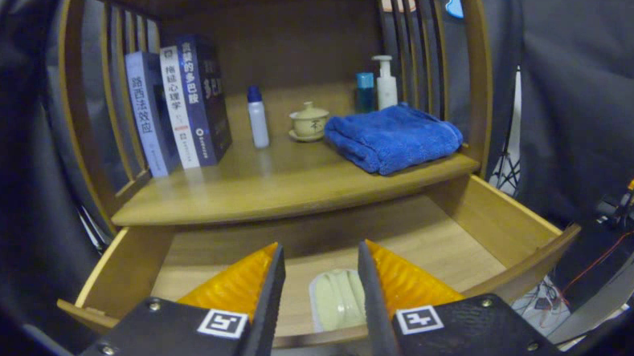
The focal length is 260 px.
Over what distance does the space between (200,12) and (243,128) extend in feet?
1.120

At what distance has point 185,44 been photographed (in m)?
0.346

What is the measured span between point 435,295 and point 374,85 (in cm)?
58.8

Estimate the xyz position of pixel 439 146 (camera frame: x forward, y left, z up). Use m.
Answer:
(0.339, -0.171, 0.047)

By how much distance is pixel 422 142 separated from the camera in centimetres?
33.4

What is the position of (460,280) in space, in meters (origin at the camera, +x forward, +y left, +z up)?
(0.277, -0.178, -0.157)

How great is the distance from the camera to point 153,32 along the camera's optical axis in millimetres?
415

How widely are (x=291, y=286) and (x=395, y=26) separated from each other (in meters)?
0.592

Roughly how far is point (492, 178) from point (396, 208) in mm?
973

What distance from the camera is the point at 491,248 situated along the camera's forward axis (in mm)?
300

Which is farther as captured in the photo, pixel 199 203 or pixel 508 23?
pixel 508 23

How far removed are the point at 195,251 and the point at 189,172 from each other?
0.155 m

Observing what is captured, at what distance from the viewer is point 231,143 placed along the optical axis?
575mm

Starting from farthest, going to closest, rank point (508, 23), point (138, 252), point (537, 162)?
point (537, 162)
point (508, 23)
point (138, 252)

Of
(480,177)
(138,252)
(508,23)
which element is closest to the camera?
(138,252)

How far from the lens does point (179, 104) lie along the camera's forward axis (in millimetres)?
392

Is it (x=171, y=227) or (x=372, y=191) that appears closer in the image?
(x=372, y=191)

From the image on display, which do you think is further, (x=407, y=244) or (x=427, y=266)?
(x=407, y=244)

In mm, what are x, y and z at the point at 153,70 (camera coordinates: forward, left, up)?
(357, 291, 205)

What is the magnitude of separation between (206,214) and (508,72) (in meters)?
1.076

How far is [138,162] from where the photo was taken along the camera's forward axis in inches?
14.99

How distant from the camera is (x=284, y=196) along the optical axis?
31.9cm

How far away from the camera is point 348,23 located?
0.517m
